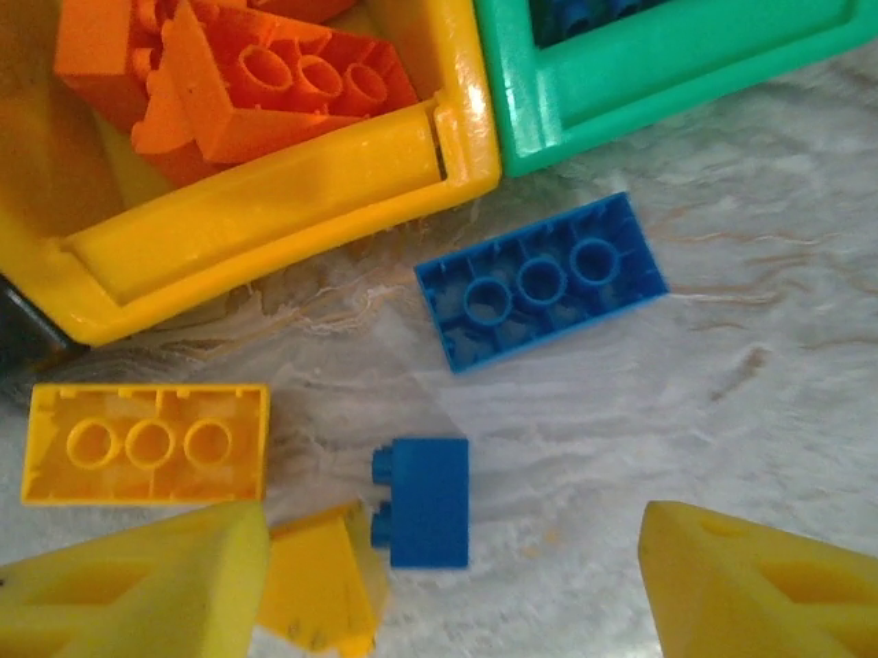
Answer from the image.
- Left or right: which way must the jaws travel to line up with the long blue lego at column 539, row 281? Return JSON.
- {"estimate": "right"}
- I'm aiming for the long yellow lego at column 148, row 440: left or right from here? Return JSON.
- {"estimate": "left"}
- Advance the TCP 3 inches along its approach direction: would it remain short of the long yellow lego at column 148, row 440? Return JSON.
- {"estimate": false}
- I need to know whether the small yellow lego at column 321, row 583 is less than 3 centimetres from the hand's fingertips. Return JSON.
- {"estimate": false}
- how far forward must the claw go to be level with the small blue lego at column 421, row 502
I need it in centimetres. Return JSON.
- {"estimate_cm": 3.2}
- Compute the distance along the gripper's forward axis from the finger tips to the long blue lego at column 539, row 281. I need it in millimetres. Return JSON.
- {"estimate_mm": 77}
